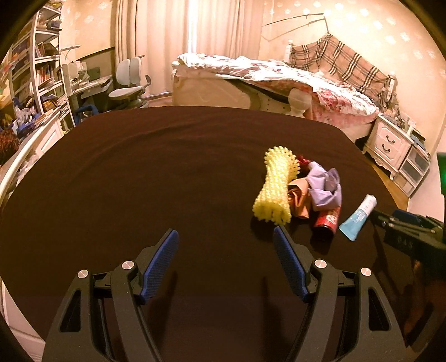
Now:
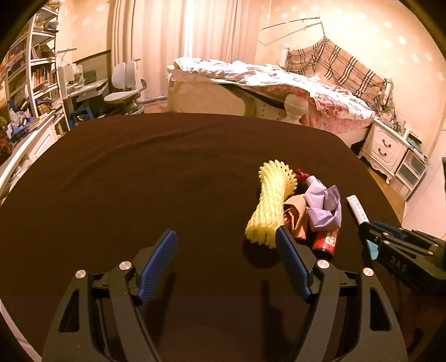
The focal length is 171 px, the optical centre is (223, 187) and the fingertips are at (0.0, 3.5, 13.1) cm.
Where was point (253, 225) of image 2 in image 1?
[260, 200]
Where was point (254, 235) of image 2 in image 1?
[262, 212]
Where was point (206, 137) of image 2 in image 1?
[211, 128]
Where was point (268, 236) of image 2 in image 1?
[273, 213]
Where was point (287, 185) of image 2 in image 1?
[290, 169]
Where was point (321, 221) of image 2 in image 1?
[323, 200]
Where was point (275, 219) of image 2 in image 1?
[280, 195]
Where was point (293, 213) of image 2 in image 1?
[296, 193]
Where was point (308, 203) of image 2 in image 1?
[310, 185]
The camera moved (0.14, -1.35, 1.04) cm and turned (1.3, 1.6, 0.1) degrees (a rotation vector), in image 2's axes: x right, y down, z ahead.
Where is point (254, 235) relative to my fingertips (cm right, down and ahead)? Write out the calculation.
Same point in image 1: (262, 212)
Lens distortion: too large to triangulate
Depth ≈ 13.7 cm
Right of the camera ≈ 2.6 cm
Down from the camera ≈ 4.0 cm
Offset = (right, down, depth) - fingertips = (2.6, 4.0, 13.7) - (0.0, 3.5, 13.1) = (2.6, 0.5, 0.6) cm
Between the fingers? maybe
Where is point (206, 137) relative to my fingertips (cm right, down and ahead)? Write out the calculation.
Same point in image 1: (211, 128)
Lens distortion: small
Corrected for the turn = (211, 128) rotated by (-1.3, -1.6, -0.1) degrees = (206, 132)
Shift in y = 132 - 137 = -5 px, too small to triangulate
Depth ≈ 28.6 cm
Right of the camera ≈ -3.0 cm
Down from the camera ≈ -8.6 cm
Offset = (right, down, depth) - fingertips = (-3.0, -8.6, 28.6) - (0.0, 3.5, 13.1) = (-3.0, -12.1, 15.5) cm
Between the fingers? no
